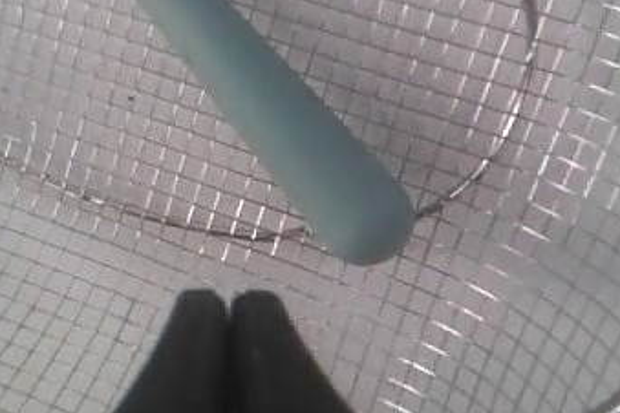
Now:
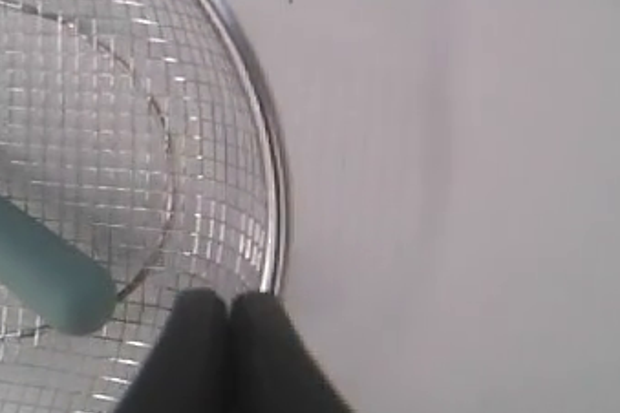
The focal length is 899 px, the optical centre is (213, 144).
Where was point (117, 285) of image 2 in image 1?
[412, 215]
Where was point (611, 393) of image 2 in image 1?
out of view
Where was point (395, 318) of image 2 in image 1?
out of view
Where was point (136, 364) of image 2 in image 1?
[393, 310]
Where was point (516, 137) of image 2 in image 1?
out of view
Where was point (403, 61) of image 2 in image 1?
out of view
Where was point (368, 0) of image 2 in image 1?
out of view
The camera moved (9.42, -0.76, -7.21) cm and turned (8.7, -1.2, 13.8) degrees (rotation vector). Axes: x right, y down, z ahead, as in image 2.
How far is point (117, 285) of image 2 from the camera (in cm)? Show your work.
Match in image 1: (412, 215)
Lens distortion: small
Corrected for the turn = (412, 215) rotated by (-8.7, 1.2, -13.8) degrees = (464, 301)
Parallax in x = 464 - 117 = 347 px
Pixels from centre = 464 - 213 = 251 px
Depth = (focal length * move right - pixels from centre * move ahead) / parallax = (899 * 9.42 - 251 * (-7.21)) / 347 = (8468.58 - (-1809.71)) / 347 = 10278.29 / 347 = 29.6 cm
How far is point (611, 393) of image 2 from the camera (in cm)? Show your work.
Match in image 1: out of view, so can't triangulate
Estimated depth ~ 27.2 cm
